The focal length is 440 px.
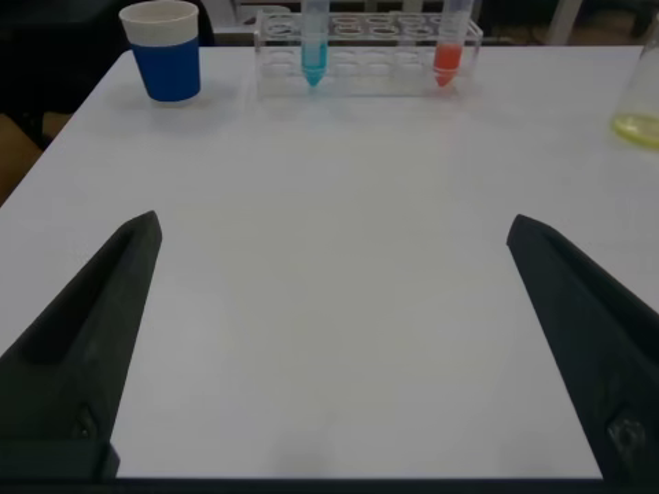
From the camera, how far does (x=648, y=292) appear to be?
0.31 metres

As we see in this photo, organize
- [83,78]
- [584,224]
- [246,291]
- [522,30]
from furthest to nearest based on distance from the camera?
[522,30], [83,78], [584,224], [246,291]

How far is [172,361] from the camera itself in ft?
0.82

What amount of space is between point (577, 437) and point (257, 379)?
0.17m

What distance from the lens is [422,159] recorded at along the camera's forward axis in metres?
0.42

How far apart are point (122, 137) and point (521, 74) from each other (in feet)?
1.56

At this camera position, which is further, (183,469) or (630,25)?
(630,25)

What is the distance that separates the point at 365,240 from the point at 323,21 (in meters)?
0.26

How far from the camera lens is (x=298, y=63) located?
0.53m

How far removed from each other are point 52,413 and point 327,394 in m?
0.18

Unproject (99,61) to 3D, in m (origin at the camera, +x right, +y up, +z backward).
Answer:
(-0.505, 0.409, -0.934)

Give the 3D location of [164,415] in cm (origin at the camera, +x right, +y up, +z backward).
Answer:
(-8.7, -8.9, -22.8)

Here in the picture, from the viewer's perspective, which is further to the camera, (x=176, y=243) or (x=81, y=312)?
(x=176, y=243)

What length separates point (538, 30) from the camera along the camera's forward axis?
2.93m

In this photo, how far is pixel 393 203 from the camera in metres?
0.37

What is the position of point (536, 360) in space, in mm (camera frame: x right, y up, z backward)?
(120, -66, -265)

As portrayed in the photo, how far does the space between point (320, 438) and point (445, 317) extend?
0.365ft

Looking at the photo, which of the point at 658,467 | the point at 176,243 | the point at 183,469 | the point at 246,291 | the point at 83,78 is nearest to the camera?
the point at 658,467

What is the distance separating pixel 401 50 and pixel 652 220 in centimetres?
37.7

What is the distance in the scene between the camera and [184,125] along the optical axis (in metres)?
0.45

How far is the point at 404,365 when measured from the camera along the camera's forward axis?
258 millimetres

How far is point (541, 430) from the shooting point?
0.772 feet

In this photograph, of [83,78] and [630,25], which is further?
[630,25]
